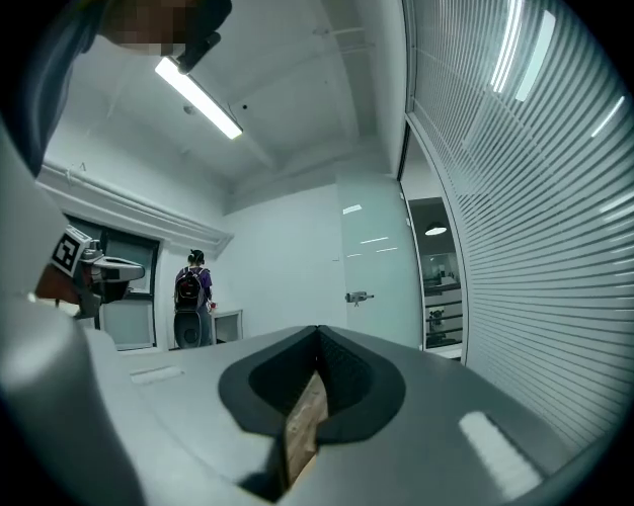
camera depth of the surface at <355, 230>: 160.7cm
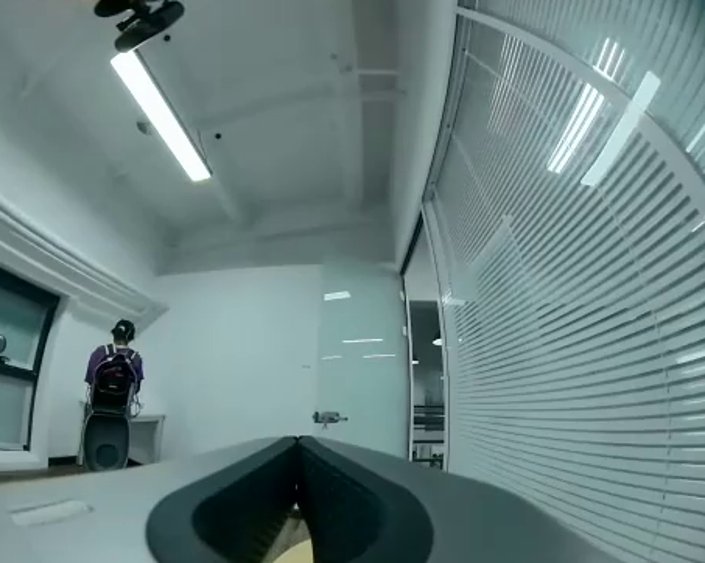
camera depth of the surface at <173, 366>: 202.3cm
